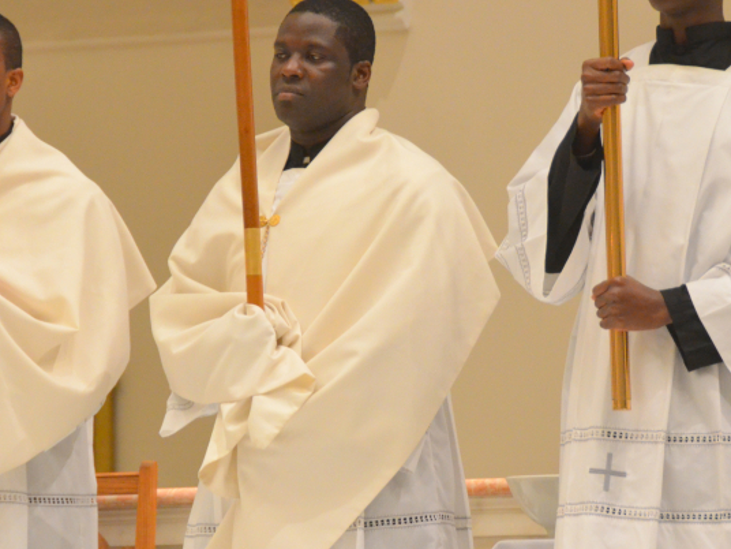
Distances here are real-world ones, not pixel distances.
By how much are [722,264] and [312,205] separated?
53.7 inches

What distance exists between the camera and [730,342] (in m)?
6.27

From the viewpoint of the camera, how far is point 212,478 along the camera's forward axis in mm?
6841

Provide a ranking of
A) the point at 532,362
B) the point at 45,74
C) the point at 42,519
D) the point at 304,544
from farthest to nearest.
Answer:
the point at 45,74 > the point at 532,362 > the point at 42,519 > the point at 304,544

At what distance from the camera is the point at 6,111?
872 cm

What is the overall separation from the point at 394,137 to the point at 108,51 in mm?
9188

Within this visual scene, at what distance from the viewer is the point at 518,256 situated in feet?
23.0

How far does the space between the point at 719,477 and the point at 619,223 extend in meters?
0.58

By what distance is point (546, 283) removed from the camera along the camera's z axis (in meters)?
6.95

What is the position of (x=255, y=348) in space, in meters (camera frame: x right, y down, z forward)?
(-0.24, 0.16, 6.74)

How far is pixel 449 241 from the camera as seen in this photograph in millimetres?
7265

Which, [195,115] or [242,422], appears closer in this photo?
[242,422]

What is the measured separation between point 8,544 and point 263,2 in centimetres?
870

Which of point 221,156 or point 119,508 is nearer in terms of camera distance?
point 119,508

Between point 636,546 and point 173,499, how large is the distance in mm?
4178

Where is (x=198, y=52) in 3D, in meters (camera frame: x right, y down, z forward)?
(-0.90, -1.19, 16.62)

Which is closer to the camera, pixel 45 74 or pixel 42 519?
pixel 42 519

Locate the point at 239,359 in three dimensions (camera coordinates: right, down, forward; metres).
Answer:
(-0.28, 0.19, 6.76)

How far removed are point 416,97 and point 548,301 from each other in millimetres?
7498

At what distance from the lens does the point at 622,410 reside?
635 centimetres

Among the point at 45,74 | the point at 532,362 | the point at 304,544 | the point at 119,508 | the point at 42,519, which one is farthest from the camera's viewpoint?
the point at 45,74

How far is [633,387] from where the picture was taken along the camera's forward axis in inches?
253

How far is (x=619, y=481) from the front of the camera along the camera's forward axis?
631 cm
